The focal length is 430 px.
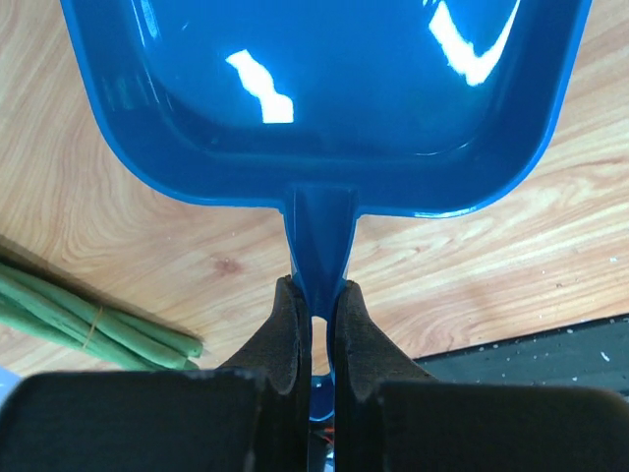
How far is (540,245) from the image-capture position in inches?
6.75

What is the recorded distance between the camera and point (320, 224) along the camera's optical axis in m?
0.122

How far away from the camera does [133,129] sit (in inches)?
4.67

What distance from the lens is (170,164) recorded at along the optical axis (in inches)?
4.85

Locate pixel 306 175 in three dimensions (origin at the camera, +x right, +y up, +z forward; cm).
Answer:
(-0.2, 1.8, 12.8)

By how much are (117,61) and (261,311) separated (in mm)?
166

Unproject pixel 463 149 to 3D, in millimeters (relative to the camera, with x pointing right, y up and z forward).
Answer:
(45, 26, 128)

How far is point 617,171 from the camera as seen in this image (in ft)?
0.463

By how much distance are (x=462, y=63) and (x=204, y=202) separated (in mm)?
82

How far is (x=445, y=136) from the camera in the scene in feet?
0.421

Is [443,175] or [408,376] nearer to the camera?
[408,376]

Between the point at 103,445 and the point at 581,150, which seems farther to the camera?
the point at 581,150

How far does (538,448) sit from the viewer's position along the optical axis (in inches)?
1.17

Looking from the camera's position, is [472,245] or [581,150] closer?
[581,150]

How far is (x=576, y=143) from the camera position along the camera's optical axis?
138mm

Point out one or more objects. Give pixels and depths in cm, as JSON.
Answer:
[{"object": "blue dustpan", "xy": [327, 88], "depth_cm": 12.7}]

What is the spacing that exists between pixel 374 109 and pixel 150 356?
222mm

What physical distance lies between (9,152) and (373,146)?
0.175 meters
